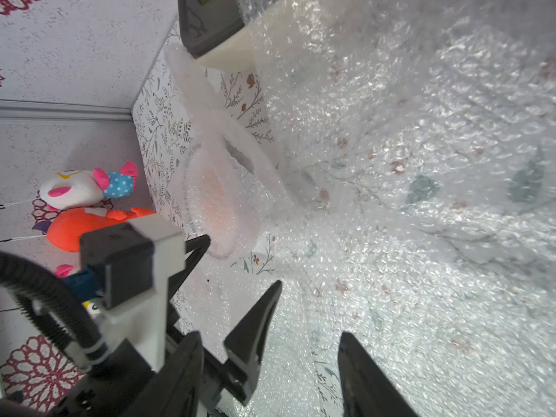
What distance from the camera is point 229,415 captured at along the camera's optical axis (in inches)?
20.44

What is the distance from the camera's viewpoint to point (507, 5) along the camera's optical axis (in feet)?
0.50

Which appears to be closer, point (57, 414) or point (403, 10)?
point (57, 414)

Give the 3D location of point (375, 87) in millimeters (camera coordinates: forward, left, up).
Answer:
(213, -81, 95)

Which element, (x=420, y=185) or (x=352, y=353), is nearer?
(x=352, y=353)

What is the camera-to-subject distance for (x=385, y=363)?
0.25 meters

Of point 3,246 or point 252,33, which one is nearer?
point 252,33

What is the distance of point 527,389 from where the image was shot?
0.18 metres

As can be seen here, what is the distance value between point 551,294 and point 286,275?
0.23m

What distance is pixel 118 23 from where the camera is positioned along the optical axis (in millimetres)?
448

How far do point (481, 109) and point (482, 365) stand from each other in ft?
0.57

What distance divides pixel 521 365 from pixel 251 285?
11.87 inches

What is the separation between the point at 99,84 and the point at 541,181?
0.79m

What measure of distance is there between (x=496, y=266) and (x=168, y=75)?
0.55m

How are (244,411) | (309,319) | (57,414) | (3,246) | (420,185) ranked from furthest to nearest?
(3,246) → (244,411) → (309,319) → (420,185) → (57,414)

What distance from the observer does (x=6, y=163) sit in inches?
22.47

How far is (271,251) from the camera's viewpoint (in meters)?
0.35

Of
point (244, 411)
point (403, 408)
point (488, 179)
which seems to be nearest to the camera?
point (403, 408)

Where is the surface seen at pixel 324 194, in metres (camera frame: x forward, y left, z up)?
(0.269, -0.049, 0.014)

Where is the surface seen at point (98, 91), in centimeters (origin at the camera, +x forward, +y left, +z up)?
(62.4, 46.0, 27.9)

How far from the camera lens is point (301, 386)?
1.156 feet

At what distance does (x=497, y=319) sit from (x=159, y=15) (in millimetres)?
619

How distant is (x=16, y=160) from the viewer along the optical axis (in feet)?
1.92
